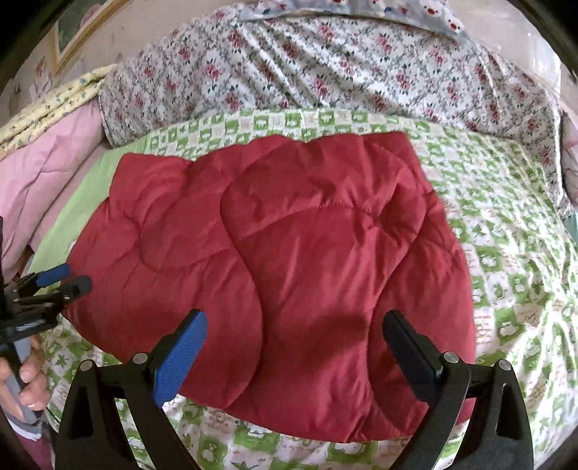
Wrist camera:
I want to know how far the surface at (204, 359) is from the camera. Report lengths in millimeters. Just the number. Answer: 119
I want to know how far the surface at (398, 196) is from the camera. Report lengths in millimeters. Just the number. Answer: 182
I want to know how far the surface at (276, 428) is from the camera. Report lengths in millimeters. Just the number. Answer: 106
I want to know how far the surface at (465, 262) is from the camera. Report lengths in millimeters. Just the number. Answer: 137
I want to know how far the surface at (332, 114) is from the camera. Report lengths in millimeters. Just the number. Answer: 463
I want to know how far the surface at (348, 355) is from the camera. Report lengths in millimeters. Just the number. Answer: 113
